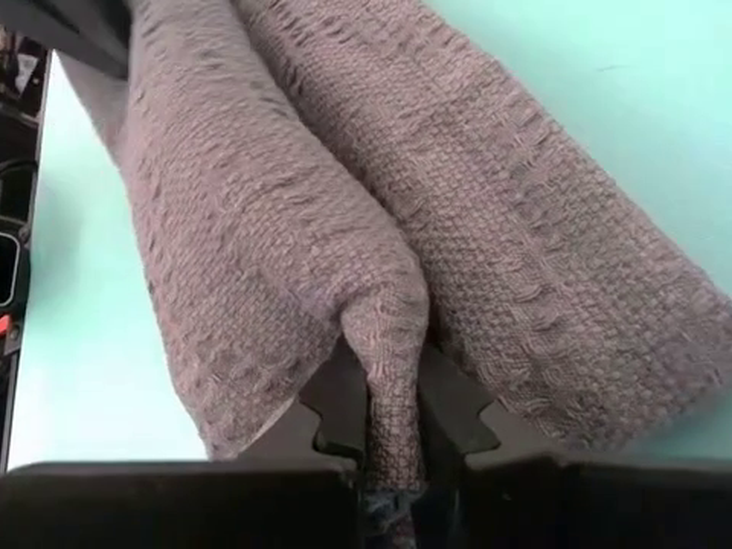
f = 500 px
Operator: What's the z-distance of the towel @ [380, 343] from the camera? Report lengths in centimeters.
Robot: 9
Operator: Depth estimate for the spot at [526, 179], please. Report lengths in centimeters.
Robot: 12
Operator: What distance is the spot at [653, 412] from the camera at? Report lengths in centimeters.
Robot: 10
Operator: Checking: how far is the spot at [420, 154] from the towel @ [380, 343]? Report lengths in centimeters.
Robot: 6
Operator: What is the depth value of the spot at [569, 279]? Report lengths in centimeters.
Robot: 11
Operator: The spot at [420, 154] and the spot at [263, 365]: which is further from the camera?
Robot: spot at [420, 154]
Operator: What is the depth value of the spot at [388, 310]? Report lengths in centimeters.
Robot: 10
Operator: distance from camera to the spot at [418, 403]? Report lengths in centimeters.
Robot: 8
